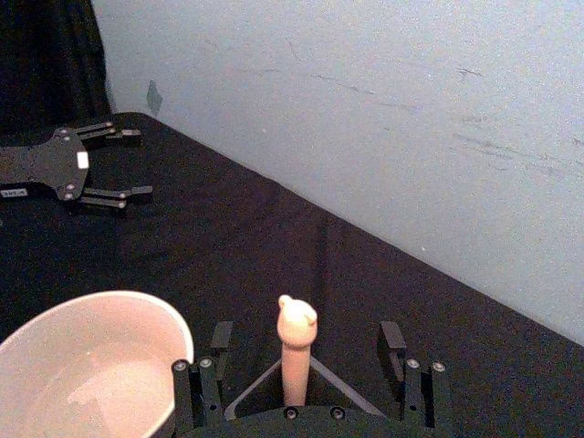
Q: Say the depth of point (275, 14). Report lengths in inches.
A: Roughly 18 in.
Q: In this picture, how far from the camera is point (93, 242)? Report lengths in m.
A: Roughly 0.44 m.
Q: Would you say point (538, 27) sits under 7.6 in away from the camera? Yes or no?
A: No.
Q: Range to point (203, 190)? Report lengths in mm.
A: Roughly 550 mm.
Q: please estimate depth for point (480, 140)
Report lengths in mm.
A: Roughly 350 mm.
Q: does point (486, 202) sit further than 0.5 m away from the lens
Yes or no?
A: No.
